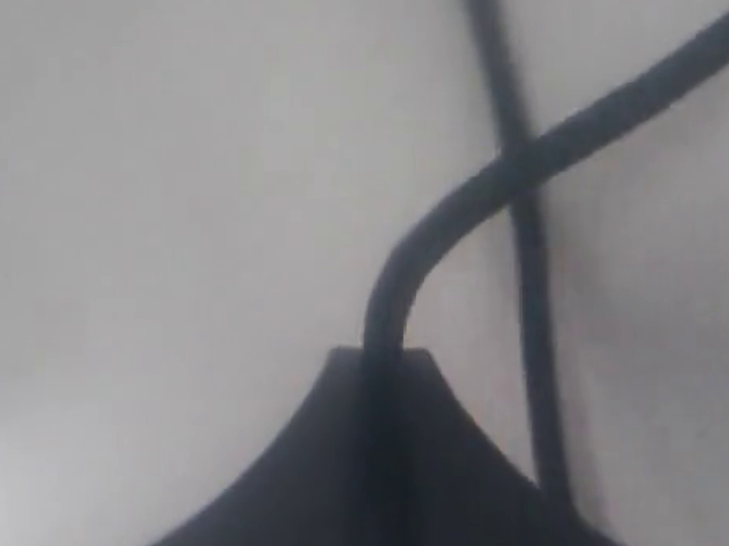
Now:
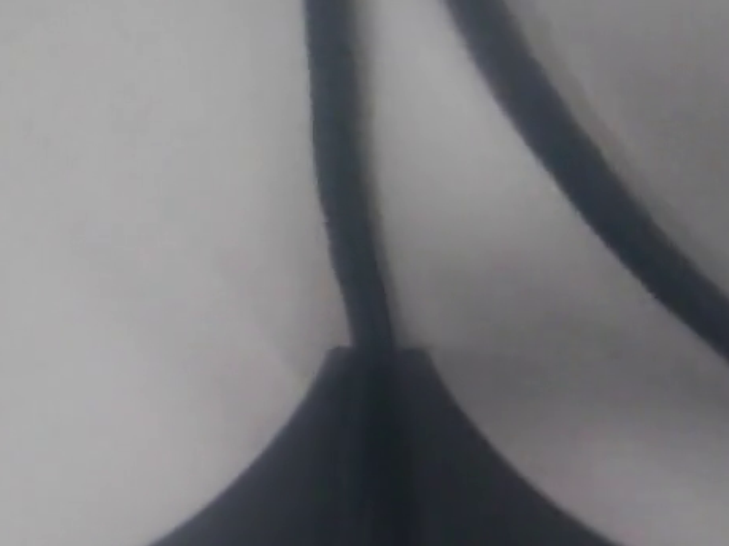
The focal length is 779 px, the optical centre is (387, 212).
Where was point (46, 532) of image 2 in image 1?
out of view
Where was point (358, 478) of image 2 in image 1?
on the gripper
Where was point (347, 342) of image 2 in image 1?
moved
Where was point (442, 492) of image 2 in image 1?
on the gripper
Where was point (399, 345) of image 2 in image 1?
moved
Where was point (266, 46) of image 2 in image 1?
out of view
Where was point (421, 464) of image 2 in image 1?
on the gripper
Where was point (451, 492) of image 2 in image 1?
on the gripper
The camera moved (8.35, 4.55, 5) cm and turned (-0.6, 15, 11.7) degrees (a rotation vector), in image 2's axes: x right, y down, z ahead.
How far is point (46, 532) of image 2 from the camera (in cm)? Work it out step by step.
Match in image 1: out of view, so can't triangulate
Depth by eye ≈ 14.4 cm
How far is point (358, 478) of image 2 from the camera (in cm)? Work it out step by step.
Match in image 1: it moves with the camera, so can't triangulate
Depth by eye ≈ 7.9 cm
